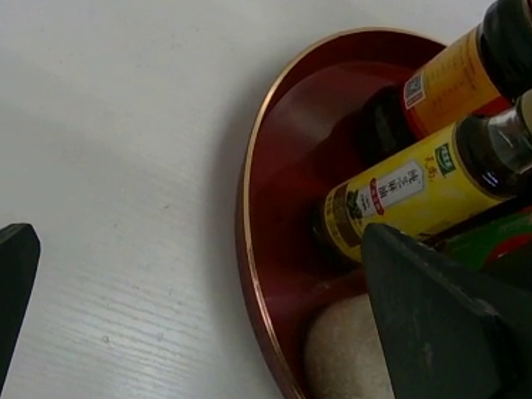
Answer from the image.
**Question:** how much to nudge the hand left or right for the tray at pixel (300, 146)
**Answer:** 54 mm to the right

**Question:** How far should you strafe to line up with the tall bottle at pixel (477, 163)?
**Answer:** 105 mm to the right

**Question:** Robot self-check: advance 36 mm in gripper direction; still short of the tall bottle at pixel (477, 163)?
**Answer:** yes

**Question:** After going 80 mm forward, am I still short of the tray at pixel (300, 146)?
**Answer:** yes

